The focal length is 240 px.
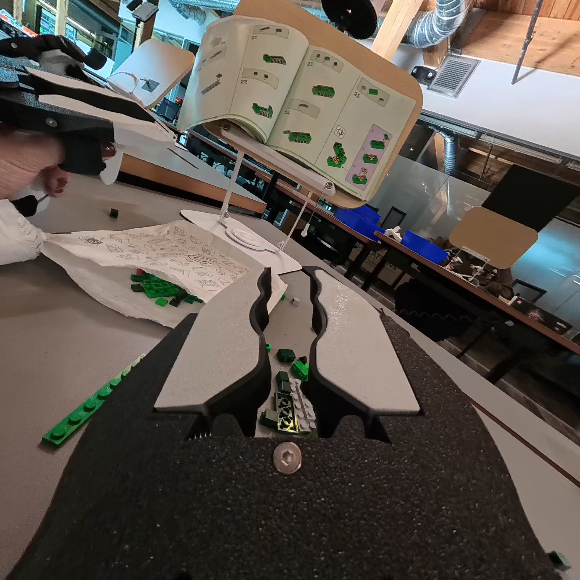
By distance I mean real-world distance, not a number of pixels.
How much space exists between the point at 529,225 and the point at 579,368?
2.882m

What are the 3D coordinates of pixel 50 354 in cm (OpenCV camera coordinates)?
(-14.1, 3.8, 14.3)

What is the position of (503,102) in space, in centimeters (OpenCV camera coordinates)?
(250.1, -219.0, 284.7)

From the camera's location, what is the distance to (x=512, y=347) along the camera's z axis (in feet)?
10.260

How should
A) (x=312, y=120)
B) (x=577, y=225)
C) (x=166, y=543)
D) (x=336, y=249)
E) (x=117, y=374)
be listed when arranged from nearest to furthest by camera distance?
1. (x=166, y=543)
2. (x=117, y=374)
3. (x=312, y=120)
4. (x=336, y=249)
5. (x=577, y=225)

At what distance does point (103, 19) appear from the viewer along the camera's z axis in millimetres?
4742

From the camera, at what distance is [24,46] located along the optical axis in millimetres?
341

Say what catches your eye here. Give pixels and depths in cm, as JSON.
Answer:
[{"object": "long green plate", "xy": [85, 408], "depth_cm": 12.6}, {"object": "booklet", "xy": [298, 100], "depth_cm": 38.9}]

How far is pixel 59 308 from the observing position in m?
0.171

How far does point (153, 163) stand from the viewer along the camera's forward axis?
1.540ft

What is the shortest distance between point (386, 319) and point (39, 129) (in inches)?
9.71

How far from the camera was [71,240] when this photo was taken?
0.205 m

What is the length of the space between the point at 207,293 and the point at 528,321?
1645 mm

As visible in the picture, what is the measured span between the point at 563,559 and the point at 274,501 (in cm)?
31.2

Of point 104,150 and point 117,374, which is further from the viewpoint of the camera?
point 104,150

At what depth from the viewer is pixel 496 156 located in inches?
127.13

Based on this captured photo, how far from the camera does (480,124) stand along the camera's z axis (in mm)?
2987

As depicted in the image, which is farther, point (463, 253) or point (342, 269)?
point (342, 269)
